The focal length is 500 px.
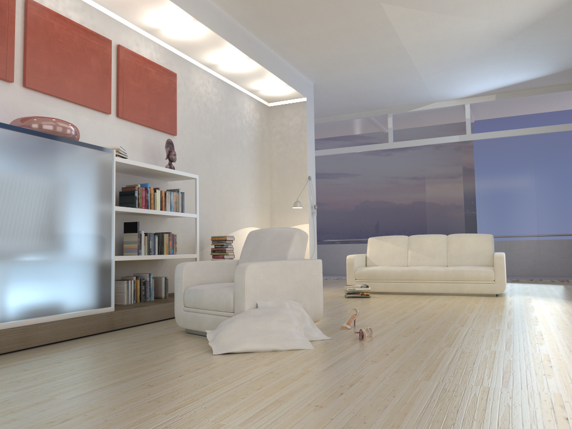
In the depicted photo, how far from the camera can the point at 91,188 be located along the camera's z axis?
4060 millimetres

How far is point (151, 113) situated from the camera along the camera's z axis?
577cm

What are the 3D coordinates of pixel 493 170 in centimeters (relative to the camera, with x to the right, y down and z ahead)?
(399, -85, 953)

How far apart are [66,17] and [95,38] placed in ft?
1.14

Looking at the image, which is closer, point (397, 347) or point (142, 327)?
point (397, 347)

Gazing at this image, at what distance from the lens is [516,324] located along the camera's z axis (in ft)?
13.8

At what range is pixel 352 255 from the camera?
739 centimetres

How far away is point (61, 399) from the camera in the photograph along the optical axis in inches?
88.6

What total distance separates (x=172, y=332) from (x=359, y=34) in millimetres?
4766

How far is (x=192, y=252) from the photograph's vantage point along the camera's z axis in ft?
21.2

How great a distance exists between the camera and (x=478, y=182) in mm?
9629

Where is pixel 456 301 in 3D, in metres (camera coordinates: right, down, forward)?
(2.08, 1.06, 6.03)

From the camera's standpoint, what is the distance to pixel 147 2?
512 centimetres

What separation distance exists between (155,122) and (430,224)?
6212mm

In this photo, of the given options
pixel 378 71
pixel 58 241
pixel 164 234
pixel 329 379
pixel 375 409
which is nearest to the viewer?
pixel 375 409

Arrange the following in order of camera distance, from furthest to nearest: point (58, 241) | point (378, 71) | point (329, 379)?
point (378, 71), point (58, 241), point (329, 379)

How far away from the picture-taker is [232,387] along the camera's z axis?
2395 mm

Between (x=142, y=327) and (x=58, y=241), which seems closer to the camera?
(x=58, y=241)

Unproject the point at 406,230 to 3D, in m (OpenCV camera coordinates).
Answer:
(3.84, 0.51, 15.80)

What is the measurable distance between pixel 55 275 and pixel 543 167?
8.59 metres

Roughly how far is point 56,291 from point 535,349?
11.0ft

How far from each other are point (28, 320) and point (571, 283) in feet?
27.6

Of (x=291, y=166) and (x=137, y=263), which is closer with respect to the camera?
(x=137, y=263)
